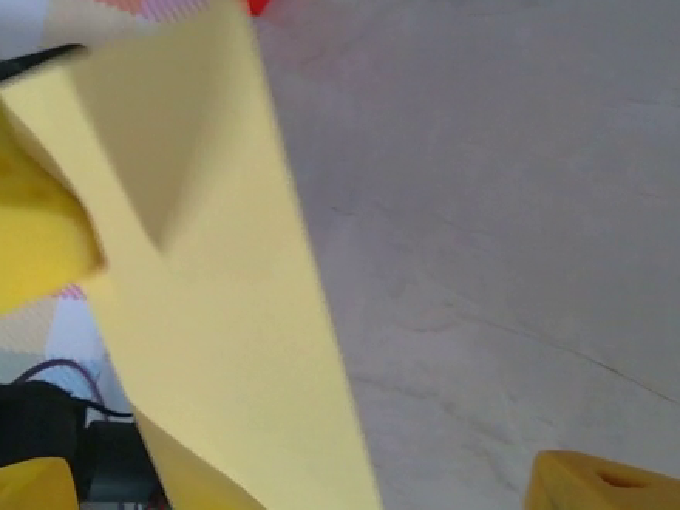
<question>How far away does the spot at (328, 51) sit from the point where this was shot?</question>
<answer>Approximately 39.4 cm</answer>
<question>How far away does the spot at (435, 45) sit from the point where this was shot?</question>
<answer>Approximately 29.9 cm</answer>
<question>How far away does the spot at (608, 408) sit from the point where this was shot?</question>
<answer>Approximately 18.8 cm</answer>
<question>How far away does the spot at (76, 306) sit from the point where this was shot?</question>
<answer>Approximately 73.9 cm</answer>
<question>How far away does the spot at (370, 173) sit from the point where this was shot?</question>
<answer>Approximately 32.4 cm</answer>
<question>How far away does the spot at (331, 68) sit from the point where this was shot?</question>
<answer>Approximately 38.6 cm</answer>
